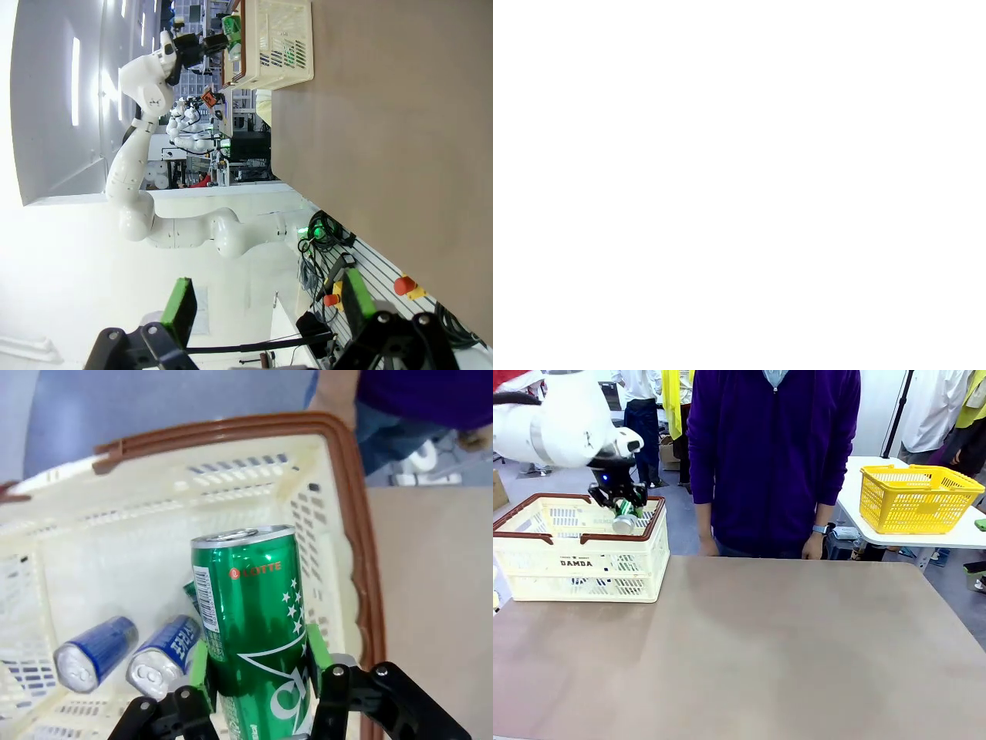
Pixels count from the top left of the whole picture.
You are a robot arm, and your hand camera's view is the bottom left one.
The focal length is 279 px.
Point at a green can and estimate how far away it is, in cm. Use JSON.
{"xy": [257, 625], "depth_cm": 10.6}
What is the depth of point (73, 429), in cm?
119.3
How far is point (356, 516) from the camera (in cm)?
15.0
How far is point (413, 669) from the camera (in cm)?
35.9
